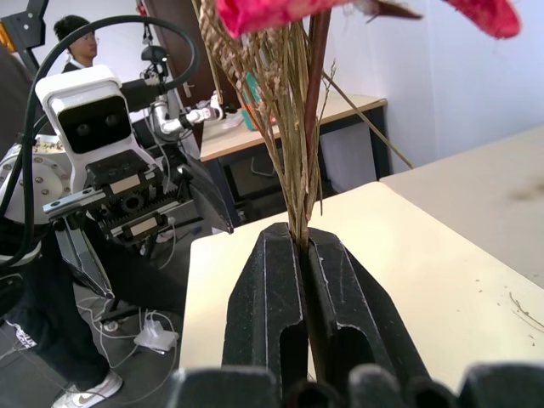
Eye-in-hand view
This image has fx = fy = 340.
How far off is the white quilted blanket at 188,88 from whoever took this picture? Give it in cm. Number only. not found
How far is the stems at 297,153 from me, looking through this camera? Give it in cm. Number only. 8.1
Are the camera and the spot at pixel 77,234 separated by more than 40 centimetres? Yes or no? no
